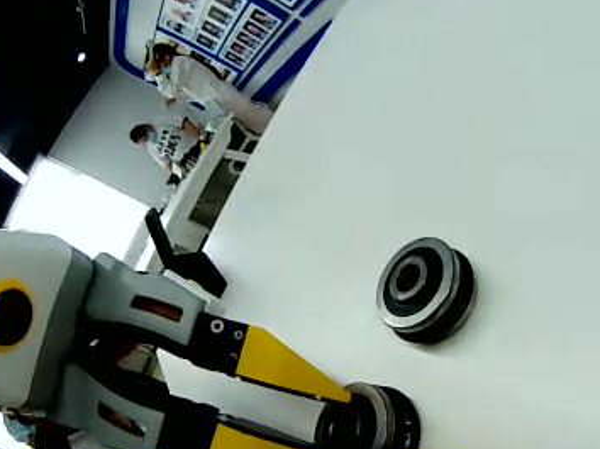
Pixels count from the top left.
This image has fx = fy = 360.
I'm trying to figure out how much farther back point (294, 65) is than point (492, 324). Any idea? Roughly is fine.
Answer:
287 cm
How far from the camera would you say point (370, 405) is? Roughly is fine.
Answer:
12 cm
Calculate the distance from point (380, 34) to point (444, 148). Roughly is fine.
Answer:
31 cm
